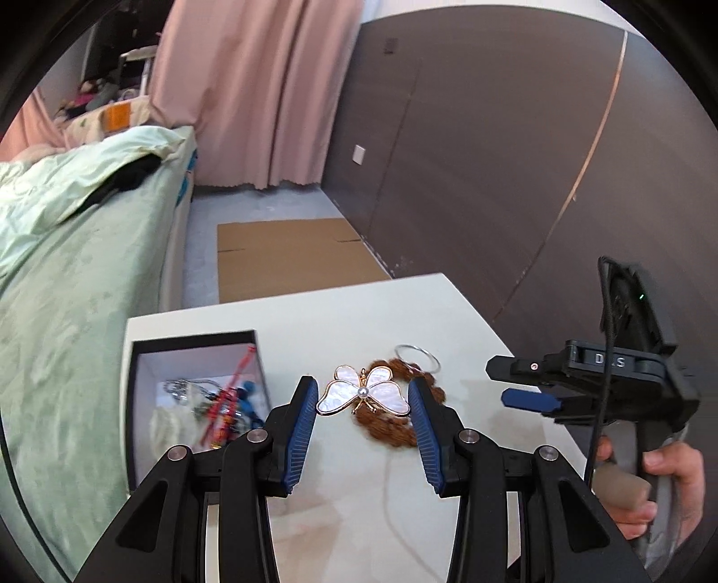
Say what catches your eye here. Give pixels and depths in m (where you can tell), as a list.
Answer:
- brown beaded bracelet (390, 430)
- open black box (148, 345): 0.159 m
- thin silver bangle (417, 358)
- white table (395, 309): 0.331 m
- pale green cover (67, 278)

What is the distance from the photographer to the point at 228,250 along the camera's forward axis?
3.330 feet

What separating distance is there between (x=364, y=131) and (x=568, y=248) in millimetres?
1058

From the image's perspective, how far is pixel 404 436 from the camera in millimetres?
208

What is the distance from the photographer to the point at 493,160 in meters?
0.61

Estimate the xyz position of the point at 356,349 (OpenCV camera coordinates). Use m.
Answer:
(-0.005, 0.037, 0.276)

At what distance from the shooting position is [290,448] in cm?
7.1

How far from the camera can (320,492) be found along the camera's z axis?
171 millimetres

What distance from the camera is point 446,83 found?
64.9cm

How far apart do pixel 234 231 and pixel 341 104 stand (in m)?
0.95

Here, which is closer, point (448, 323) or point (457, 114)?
point (448, 323)

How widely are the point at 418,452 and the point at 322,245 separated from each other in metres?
1.07

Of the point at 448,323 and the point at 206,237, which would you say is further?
the point at 206,237

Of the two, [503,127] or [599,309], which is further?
[503,127]

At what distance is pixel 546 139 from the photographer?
0.45m

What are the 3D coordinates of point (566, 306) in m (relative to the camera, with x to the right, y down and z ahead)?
(0.474, -0.014, 0.511)

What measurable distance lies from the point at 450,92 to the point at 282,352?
3.028 feet

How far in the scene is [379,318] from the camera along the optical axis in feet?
1.03
